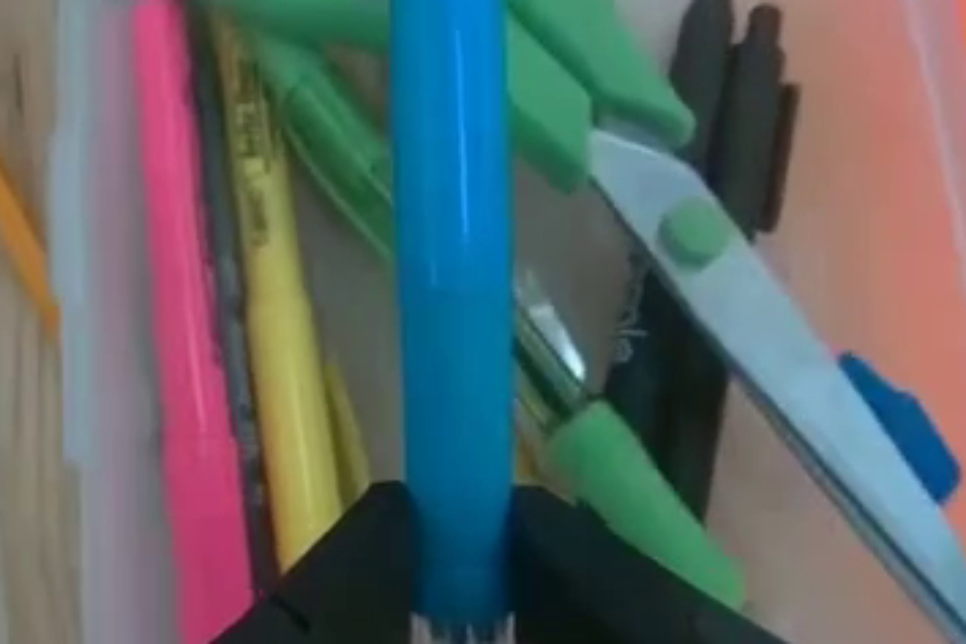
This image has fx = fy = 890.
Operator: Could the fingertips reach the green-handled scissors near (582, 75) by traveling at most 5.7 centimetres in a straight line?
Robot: No.
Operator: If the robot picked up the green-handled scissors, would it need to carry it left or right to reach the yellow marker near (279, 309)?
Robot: Left.
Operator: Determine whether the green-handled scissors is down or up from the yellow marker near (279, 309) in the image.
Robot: Up.
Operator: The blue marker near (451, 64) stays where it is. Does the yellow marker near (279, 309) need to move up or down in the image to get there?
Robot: Up.
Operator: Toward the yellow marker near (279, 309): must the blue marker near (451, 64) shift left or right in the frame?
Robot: Left.
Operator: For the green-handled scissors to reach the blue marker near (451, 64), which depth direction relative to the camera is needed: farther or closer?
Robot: Closer.
